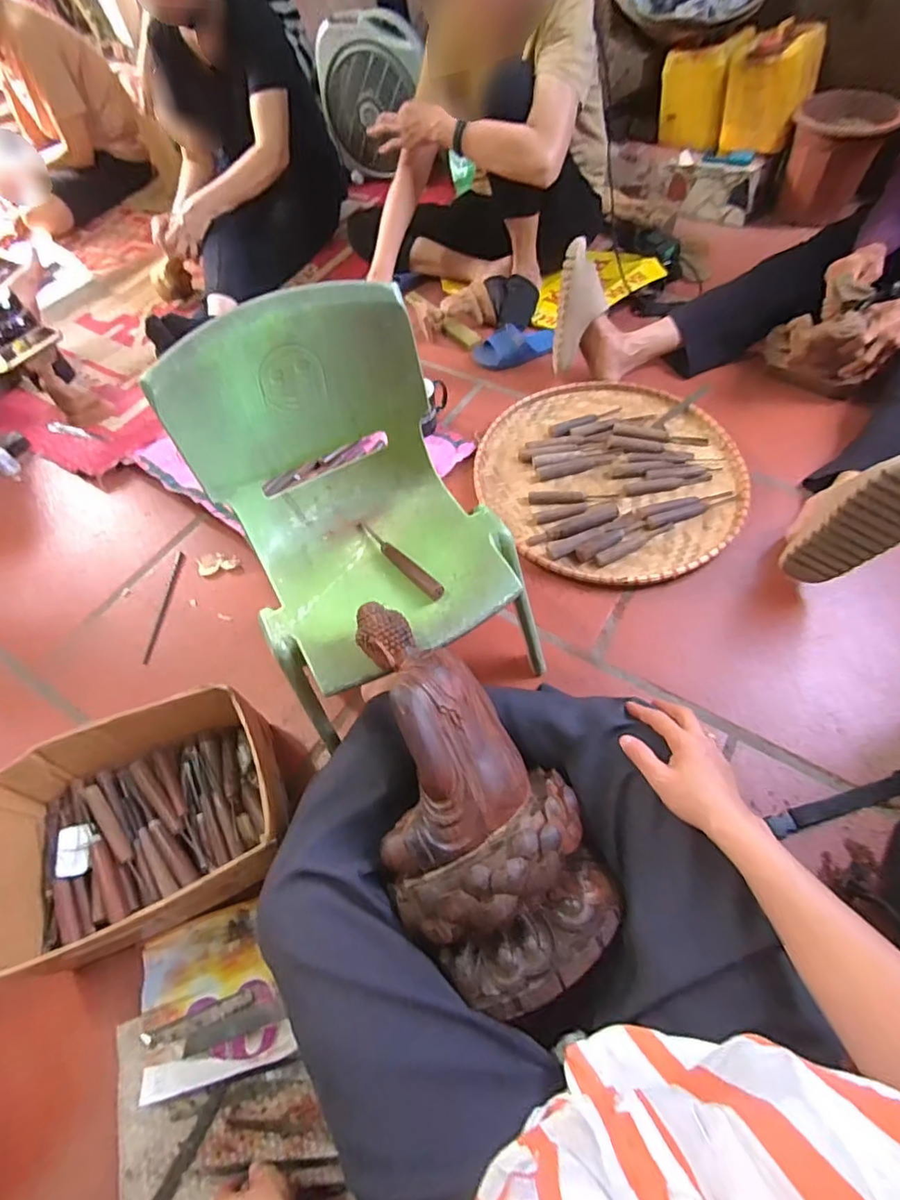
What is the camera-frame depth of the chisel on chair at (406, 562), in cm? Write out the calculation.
Edges: (358, 525), (442, 597)
Actual size across the view: about 13.8 cm
Size in the image = sqrt((442 - 358)^2 + (597 - 525)^2) = 111 px
Focal length: about 540 px
Depth = focal length * actual size / size in the image = 540 * 13.8 / 111 = 67.1 cm
